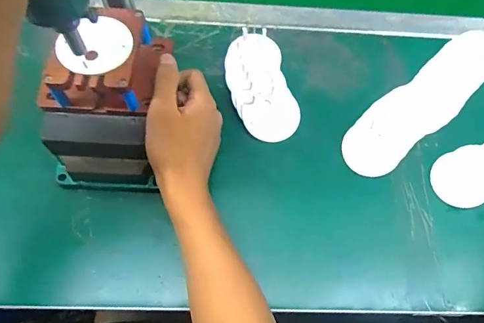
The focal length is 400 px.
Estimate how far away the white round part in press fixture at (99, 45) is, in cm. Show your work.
Opposite edges: (54, 45), (133, 45)
True size ≈ 6.9 cm
Apparent size = 133 - 54 = 79 px
Depth = focal length · true size / apparent size = 400 · 6.9 / 79 = 34.9 cm
